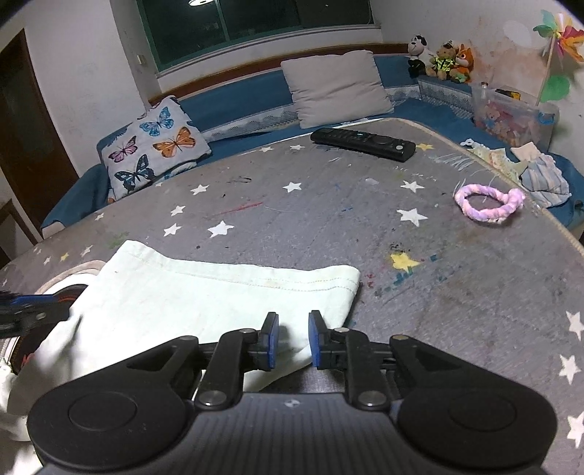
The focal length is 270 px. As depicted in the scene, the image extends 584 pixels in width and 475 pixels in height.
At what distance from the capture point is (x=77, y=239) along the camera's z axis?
381mm

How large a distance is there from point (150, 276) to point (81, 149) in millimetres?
2135

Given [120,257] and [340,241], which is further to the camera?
[120,257]

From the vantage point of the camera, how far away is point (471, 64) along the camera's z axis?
1057 mm

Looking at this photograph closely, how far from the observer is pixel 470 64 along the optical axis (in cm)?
106.1

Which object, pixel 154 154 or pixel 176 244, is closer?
pixel 176 244

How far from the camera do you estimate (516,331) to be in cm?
12.9

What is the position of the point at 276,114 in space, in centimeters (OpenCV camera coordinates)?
(-10.0, -87.4, 156.9)

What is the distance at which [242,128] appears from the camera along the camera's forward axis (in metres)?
1.578

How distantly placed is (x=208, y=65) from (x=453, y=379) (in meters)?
2.500

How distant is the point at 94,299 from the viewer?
0.205 meters

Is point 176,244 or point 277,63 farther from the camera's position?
point 277,63

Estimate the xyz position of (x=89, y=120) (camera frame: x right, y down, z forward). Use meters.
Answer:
(-1.496, -0.977, 1.403)

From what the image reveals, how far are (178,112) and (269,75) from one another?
60.1 cm

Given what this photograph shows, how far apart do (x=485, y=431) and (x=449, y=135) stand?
1.351 meters

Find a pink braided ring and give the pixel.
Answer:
(489,203)

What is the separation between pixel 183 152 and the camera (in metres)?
1.351

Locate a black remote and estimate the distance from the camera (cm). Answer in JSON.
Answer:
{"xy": [361, 143], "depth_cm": 34.4}

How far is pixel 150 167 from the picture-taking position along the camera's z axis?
130.0 cm
